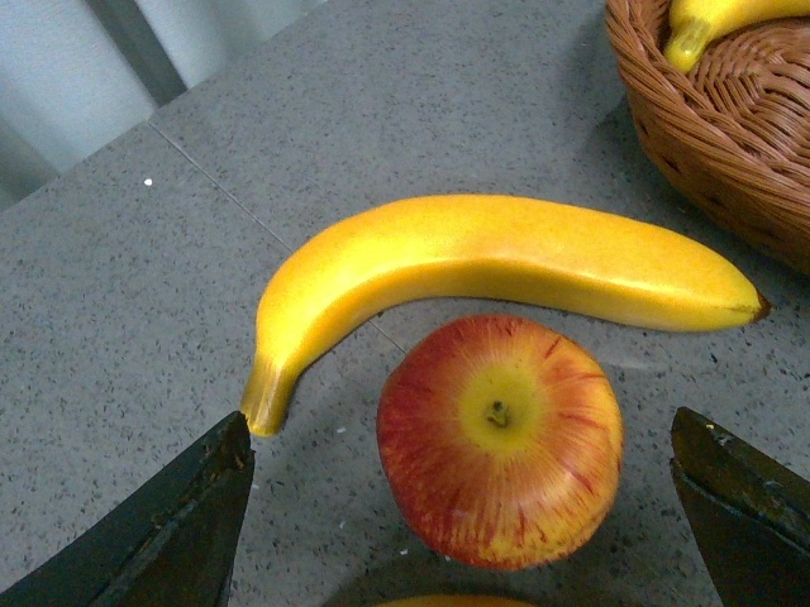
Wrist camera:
What movement along the gripper's own three axes takes its tips to the apple located at (501, 433) in cm? Leave out the unit. Positive means right and down and forward. Answer: (1.4, 2.2, 1.4)
What lateral offset do the fingertips have to make up to be aligned with the banana located at (547, 253) in cm? Leave out the unit. Positive means right. Answer: 4.2
Compute the depth of the banana located at (547, 253) in camera coordinates. In cm, please. Leave out the unit. Answer: 18.4
